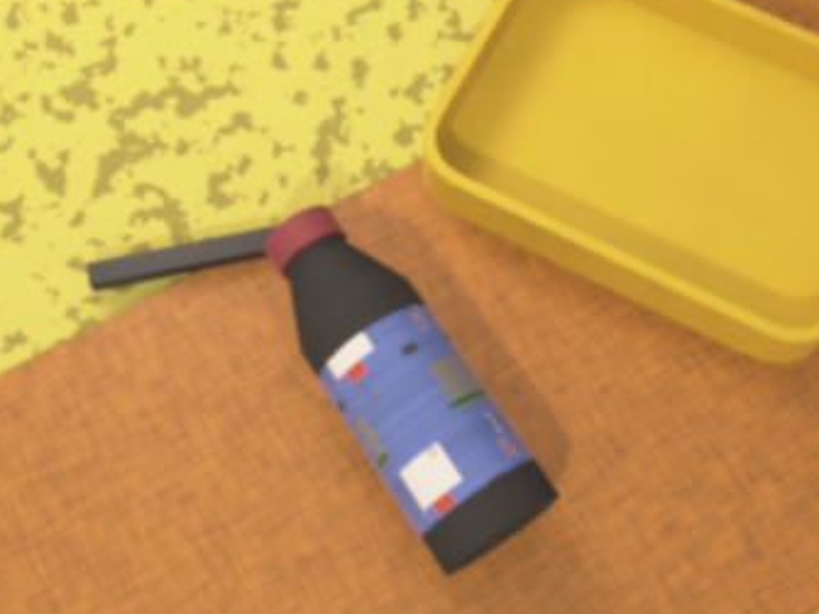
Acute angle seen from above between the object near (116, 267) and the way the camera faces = 78°
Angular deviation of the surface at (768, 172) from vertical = 90°
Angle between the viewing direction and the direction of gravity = 19°
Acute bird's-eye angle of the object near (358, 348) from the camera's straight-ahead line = 33°
